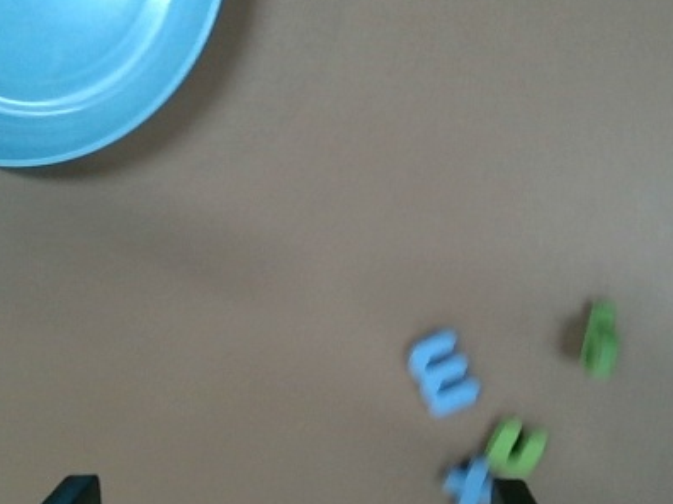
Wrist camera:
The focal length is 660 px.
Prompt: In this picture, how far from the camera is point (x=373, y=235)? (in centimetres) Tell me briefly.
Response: Close to 31.2 cm.

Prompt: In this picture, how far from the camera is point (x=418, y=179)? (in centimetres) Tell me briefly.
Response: Close to 30.6 cm.

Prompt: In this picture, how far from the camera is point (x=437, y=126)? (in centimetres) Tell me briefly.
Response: Close to 30.2 cm.

